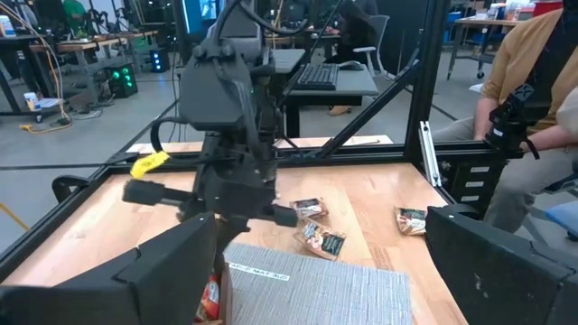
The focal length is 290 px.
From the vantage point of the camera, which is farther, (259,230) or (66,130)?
(66,130)

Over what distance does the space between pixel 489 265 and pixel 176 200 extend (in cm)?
27.5

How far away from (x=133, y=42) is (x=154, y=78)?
72.7cm

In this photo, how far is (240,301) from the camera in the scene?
0.378 m

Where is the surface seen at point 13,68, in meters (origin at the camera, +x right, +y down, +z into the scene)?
(-3.621, -1.274, 3.789)

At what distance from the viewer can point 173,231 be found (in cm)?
8.6

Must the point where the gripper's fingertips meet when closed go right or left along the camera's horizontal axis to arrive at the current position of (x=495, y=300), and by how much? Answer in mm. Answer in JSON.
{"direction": "right", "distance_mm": 41}

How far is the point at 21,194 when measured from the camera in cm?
229.5

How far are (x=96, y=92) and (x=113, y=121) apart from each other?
88.8 centimetres

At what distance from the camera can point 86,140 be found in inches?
128.01

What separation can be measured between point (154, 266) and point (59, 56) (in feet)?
16.606

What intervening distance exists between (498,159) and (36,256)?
3.158 feet

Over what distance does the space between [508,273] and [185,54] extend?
1.220 meters

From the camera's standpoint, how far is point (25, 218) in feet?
6.622

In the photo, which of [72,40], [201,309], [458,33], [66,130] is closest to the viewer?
[201,309]

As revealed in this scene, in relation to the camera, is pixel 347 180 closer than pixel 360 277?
No

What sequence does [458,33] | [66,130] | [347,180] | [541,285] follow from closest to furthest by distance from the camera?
[541,285] → [347,180] → [66,130] → [458,33]

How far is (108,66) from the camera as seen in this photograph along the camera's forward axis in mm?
4401

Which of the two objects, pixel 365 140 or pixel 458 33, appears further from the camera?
pixel 458 33

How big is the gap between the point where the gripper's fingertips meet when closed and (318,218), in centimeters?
42.9

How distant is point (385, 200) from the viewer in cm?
57.4

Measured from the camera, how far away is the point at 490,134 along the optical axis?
0.750 m

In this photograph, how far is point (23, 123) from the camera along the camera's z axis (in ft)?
12.347

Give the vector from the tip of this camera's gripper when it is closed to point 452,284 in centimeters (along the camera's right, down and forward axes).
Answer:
(3.9, 1.8, -2.0)

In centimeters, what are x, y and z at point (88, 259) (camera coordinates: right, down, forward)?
(-31.5, 14.6, 45.0)

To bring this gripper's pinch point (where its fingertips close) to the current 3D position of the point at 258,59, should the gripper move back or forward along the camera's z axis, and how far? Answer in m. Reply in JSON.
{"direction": "forward", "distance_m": 0.195}

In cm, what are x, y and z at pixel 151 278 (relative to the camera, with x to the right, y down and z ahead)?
(-3.1, 2.5, 6.5)
